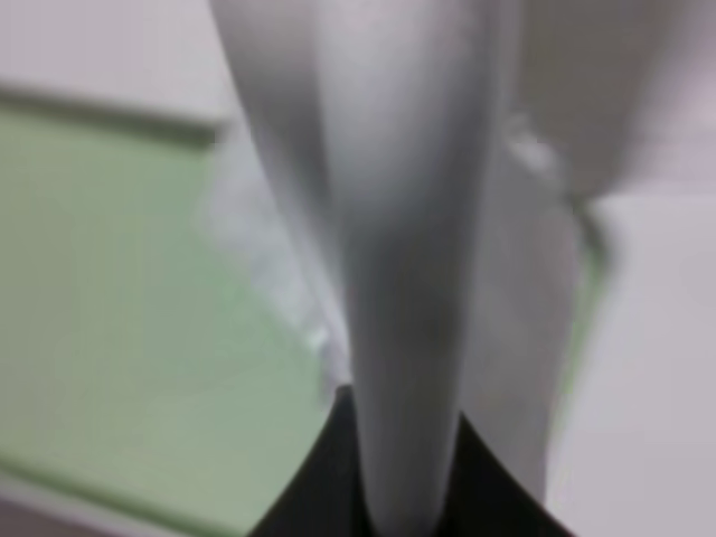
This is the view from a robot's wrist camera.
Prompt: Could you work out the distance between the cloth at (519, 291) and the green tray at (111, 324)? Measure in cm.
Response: about 24.1 centimetres

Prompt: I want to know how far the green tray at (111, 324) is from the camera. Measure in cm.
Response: about 39.6 centimetres

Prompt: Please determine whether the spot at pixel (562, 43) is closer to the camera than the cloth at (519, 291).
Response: yes

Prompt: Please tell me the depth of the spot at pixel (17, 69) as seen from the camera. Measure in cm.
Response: about 31.5 centimetres

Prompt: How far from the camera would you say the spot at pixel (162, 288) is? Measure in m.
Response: about 0.360 metres

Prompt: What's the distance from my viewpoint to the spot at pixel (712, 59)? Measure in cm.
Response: about 20.4 centimetres

